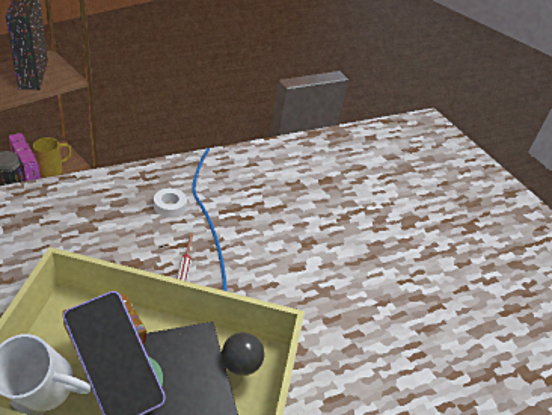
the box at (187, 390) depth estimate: 74.0 cm.
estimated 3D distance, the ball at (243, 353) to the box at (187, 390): 8.4 cm.
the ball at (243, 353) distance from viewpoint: 75.0 cm.
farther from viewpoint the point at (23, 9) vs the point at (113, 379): The point at (23, 9).
